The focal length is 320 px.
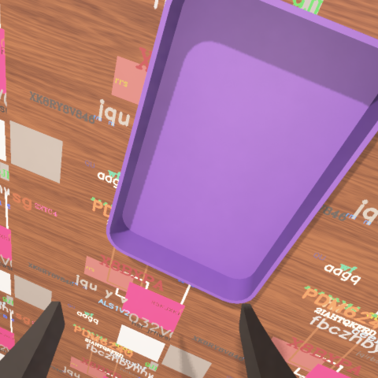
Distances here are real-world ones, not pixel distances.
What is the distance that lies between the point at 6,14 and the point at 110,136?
0.116 meters

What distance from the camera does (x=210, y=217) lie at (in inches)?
10.86

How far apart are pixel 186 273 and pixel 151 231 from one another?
5.0 cm

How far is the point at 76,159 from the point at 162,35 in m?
0.143

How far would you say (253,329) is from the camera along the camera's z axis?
115mm

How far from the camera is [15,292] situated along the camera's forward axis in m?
0.417

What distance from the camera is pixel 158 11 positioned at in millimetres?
211

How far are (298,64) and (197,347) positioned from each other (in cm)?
31.6

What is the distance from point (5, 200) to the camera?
337mm

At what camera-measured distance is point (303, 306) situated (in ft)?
0.990

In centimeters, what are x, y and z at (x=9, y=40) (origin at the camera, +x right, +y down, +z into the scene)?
(-13.9, -11.5, 24.7)

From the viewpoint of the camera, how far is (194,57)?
0.710 ft

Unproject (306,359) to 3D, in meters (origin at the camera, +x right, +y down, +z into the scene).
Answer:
(0.120, 0.176, 0.336)

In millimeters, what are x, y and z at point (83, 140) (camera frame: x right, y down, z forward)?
(-90, -41, 275)

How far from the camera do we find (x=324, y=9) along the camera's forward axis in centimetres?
18.8

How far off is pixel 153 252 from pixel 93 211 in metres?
0.072

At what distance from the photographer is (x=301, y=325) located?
0.314m
